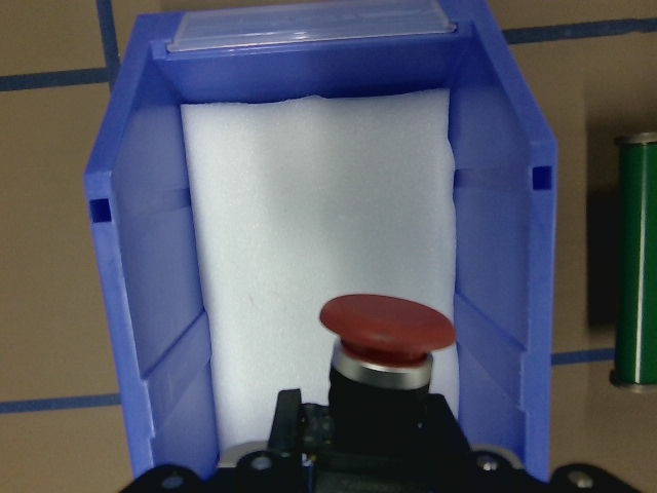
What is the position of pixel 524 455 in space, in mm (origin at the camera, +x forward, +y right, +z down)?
(228, 93, 99)

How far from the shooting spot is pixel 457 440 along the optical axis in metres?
0.125

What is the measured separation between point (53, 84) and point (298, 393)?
295 millimetres

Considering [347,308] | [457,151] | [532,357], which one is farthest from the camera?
[457,151]

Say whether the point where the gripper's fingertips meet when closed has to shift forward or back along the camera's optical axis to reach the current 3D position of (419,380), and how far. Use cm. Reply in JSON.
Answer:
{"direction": "back", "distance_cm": 3.3}

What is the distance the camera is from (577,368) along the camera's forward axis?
37.1 centimetres

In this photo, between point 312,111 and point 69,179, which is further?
point 69,179

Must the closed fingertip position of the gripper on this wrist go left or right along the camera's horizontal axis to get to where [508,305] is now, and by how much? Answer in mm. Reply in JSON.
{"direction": "right", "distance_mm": 75}

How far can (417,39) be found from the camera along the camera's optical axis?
262mm

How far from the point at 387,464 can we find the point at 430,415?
0.069 ft

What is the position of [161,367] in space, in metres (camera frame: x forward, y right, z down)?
(0.239, -0.085, 0.059)

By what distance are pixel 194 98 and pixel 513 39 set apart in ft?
0.721

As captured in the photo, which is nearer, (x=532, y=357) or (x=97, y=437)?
(x=532, y=357)

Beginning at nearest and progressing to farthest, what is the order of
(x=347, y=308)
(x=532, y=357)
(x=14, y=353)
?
(x=347, y=308) < (x=532, y=357) < (x=14, y=353)

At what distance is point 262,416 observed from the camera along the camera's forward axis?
333 millimetres

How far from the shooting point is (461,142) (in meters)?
0.289

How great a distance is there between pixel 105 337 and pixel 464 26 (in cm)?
32.0

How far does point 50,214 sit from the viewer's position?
0.340 metres

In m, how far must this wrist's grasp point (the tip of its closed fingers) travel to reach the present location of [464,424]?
0.191

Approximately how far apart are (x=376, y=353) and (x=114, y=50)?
301 mm

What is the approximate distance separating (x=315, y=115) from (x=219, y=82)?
2.42 inches

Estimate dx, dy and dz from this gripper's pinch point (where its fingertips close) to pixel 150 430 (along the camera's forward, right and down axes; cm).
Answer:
(6.3, -9.7, 2.8)

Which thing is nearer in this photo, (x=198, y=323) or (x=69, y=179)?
(x=198, y=323)

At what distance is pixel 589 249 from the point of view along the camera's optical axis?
35.3 cm

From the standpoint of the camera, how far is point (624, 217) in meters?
0.286

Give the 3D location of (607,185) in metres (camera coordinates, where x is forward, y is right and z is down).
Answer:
(0.346, 0.201, -0.046)

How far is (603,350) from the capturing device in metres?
0.366
